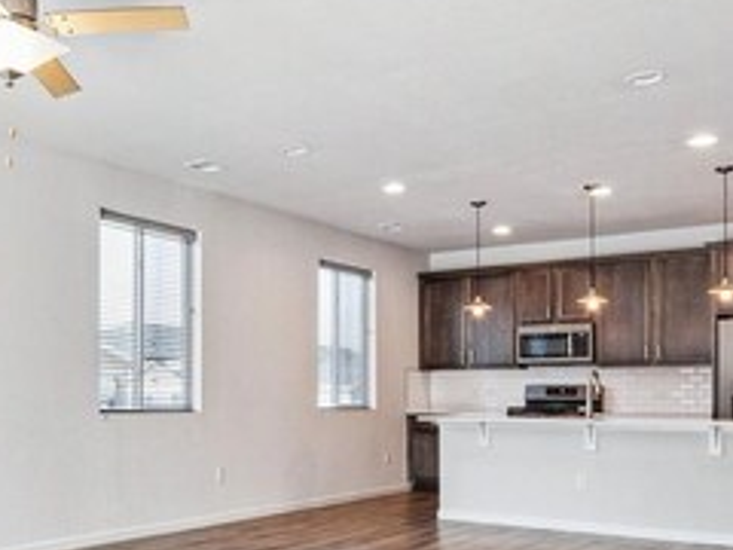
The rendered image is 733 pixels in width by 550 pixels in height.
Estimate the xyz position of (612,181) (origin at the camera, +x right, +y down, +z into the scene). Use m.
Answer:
(1.89, -0.70, 8.15)

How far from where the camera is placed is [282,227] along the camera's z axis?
29.2 ft

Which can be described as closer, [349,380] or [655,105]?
[655,105]

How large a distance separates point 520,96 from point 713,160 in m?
2.36

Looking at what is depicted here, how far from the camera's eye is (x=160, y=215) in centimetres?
732

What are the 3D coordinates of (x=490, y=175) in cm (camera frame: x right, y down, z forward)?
(90, -75, 775)

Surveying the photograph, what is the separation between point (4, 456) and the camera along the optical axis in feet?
18.4

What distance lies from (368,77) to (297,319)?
13.1 feet

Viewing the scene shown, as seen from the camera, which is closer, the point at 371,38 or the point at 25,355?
the point at 371,38

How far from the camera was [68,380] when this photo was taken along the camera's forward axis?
20.4 feet

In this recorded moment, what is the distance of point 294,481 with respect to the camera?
8.73m

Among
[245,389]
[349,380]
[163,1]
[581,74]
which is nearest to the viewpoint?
[163,1]

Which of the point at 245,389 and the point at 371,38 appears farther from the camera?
the point at 245,389

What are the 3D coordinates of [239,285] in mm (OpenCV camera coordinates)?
(-1179, 103, 8180)

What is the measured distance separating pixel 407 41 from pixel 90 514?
3.94 m

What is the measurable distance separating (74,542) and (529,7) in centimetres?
446

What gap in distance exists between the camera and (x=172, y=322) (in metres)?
7.45

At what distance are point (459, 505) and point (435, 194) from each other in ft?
9.11

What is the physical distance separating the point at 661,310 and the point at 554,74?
17.2ft

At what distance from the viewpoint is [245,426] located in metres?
8.05

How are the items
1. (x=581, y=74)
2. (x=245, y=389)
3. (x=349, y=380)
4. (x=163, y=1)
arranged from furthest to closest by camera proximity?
(x=349, y=380) → (x=245, y=389) → (x=581, y=74) → (x=163, y=1)

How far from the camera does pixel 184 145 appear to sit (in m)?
6.44

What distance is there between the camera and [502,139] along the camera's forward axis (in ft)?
22.1
